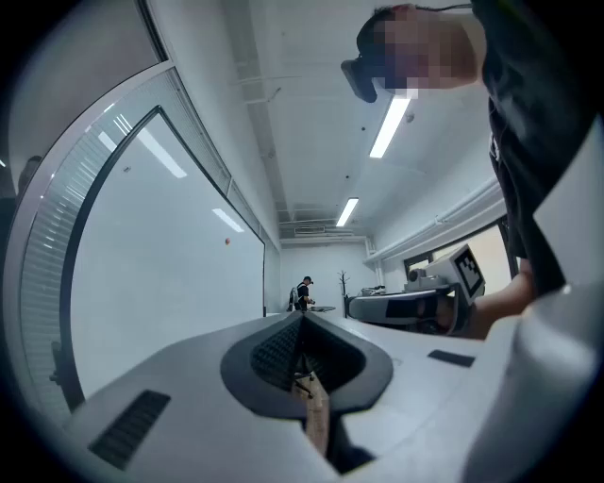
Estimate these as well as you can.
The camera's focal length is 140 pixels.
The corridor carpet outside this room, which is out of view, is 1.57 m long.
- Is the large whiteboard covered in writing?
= No, the whiteboard looks blank.
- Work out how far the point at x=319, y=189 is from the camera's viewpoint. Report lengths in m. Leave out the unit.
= 3.24
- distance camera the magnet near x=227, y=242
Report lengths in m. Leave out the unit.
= 0.66
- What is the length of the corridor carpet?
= 1.57 m
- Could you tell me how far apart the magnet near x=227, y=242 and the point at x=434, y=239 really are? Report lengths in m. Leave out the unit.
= 3.68
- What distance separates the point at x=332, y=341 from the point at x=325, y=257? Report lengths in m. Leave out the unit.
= 4.69
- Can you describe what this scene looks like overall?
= This is a fisheye view of a white room with strip lights on the ceiling and a large whiteboard along the left side. A person in dark clothing with a headset leans in close on the right, holding a device with a black-and-white square pattern. Another person in a dark cap stands at the far end of the room, and the dark jaws of a gripper are in the foreground.
